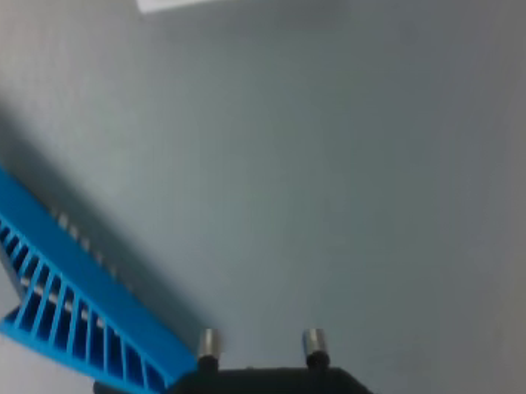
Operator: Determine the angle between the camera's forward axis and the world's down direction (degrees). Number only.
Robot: 25
